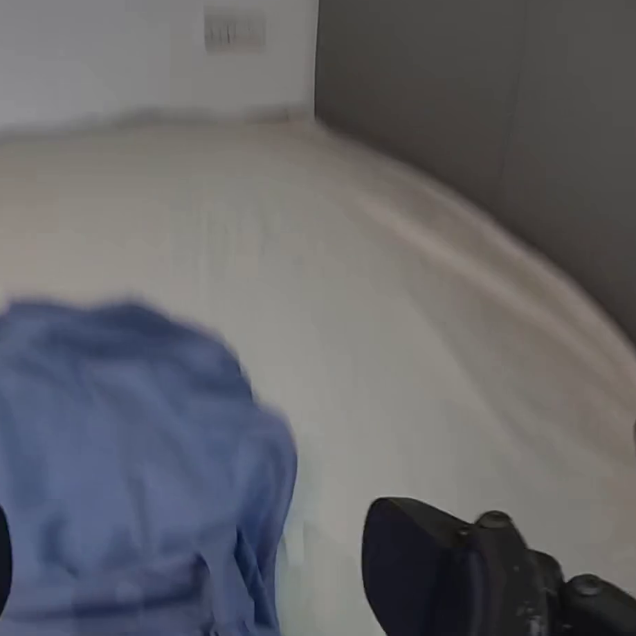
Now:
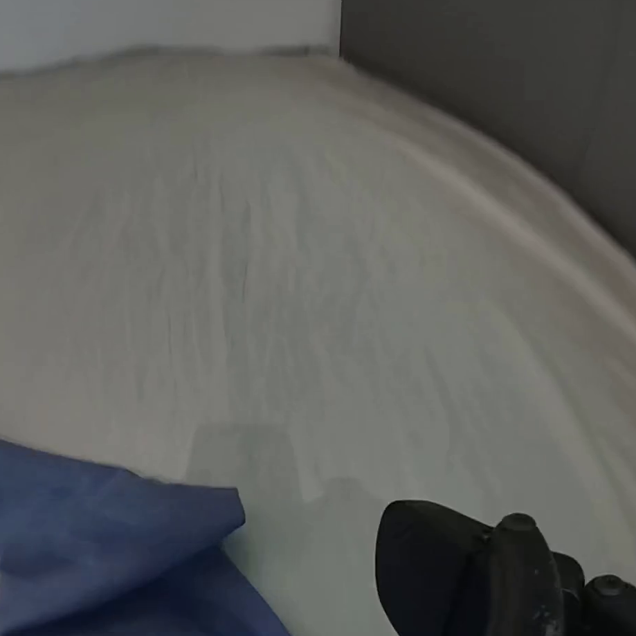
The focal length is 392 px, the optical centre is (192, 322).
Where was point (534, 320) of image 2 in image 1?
[432, 294]
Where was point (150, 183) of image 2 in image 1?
[158, 217]
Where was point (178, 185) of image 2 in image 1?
[178, 218]
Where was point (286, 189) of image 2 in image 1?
[254, 220]
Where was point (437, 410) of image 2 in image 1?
[345, 338]
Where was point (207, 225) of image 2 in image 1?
[198, 242]
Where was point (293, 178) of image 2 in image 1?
[259, 213]
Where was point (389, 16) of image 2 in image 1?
[352, 81]
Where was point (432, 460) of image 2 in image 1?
[340, 363]
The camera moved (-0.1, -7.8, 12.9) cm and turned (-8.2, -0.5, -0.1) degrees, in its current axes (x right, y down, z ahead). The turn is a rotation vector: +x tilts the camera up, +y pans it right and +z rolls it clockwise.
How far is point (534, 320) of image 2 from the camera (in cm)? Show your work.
In image 1: (432, 294)
Lens distortion: too large to triangulate
Depth by eye ≈ 21.9 cm
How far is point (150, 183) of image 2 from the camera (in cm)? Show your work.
In image 1: (158, 217)
Lens distortion: too large to triangulate
Depth by eye ≈ 33.8 cm
